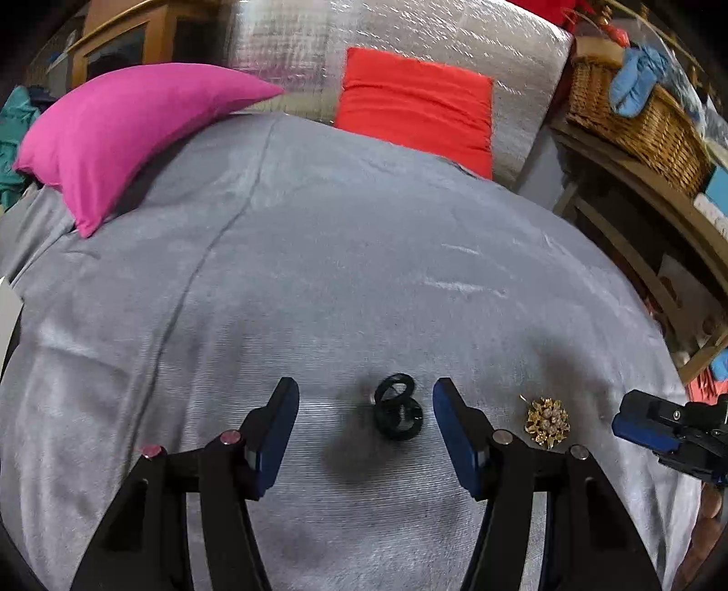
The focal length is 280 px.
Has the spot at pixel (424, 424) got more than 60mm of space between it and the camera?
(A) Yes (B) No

(A)

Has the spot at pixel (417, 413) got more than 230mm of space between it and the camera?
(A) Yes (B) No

(B)

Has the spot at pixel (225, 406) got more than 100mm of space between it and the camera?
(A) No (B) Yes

(B)

